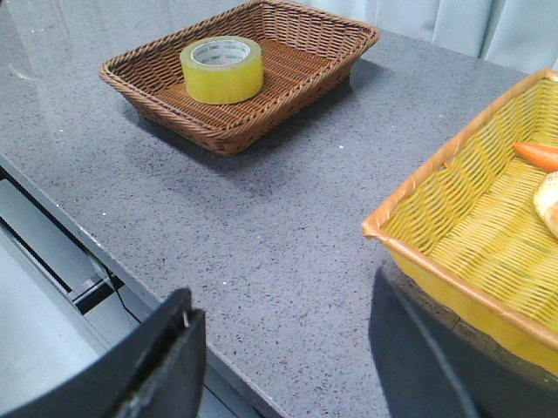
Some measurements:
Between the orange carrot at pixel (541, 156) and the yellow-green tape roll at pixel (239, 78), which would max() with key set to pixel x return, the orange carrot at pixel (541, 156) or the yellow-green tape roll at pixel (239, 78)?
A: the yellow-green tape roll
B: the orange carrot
B: the orange carrot

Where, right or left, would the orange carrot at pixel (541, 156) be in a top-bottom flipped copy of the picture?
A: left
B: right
B: right

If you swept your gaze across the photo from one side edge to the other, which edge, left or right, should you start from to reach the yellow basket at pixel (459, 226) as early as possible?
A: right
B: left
A: right

